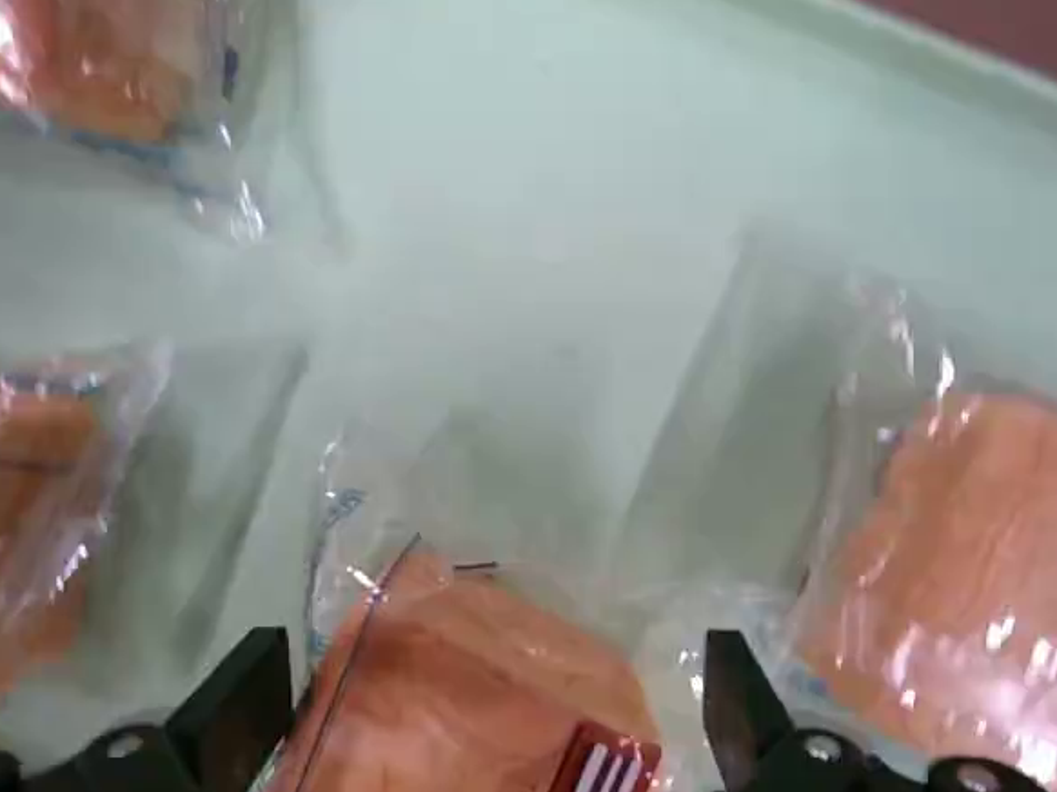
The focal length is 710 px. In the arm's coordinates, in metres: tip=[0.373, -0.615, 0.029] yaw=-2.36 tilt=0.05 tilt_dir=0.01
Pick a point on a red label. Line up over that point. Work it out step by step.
Red label: at (602, 783)
Going straight down, the gripper lands at: (501, 640)
Offset right in the image ≈ 0.022 m
Offset up in the image ≈ -0.016 m
Image right, in the arm's axes = (cos(yaw), sin(yaw)) = (cos(-2.36), sin(-2.36)) = (-0.710, -0.704)
Image up, in the arm's axes = (-sin(yaw), cos(yaw)) = (0.704, -0.710)
Move = offset right · image right + offset up · image up = 0.022 · (-0.710, -0.704) + (-0.016) · (0.704, -0.710) = (-0.027, -0.004) m
Target = tip + move = (0.373, -0.615) + (-0.027, -0.004) = (0.346, -0.619) m
Distance to move = √((-0.027)² + (-0.004)²) = 0.027 m
Lined up to begin with (within 0.02 m)? 0.027 ≥ 0.02, so no
